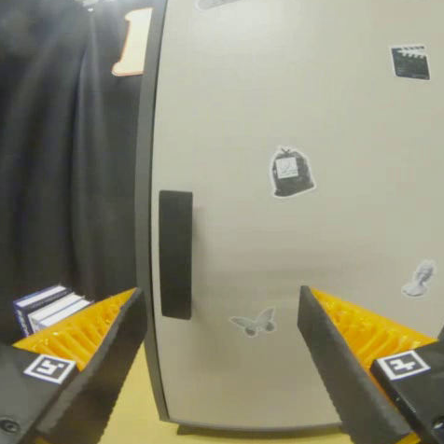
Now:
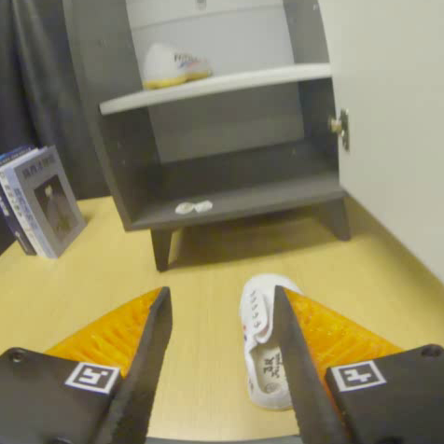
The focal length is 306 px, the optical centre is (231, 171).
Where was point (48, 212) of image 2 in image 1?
hidden
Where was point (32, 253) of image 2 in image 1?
hidden
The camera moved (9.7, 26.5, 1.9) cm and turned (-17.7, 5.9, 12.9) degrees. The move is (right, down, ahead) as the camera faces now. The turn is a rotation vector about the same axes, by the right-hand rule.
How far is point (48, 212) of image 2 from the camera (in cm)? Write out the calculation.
In image 1: hidden, so can't triangulate
Estimated depth ~ 58.1 cm
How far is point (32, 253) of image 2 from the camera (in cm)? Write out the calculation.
In image 1: hidden, so can't triangulate
Estimated depth ~ 59.3 cm
